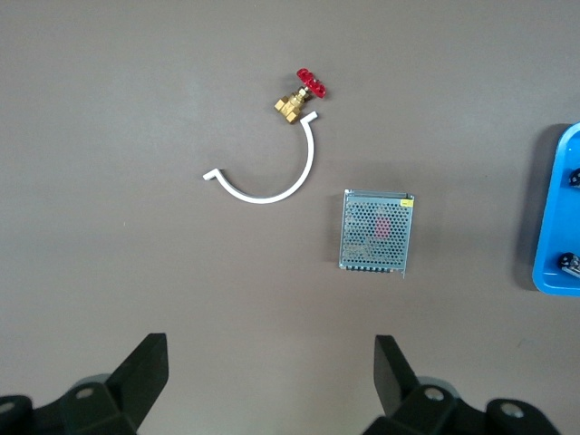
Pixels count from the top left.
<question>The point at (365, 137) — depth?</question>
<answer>541 millimetres</answer>
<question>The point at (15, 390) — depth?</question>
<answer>674 millimetres</answer>
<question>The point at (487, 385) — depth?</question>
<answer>619 millimetres</answer>
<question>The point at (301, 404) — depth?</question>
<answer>648 millimetres</answer>
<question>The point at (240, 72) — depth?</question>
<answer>531 millimetres</answer>
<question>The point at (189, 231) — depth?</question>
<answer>588 millimetres</answer>
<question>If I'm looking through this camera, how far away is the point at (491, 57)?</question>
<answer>508 millimetres</answer>
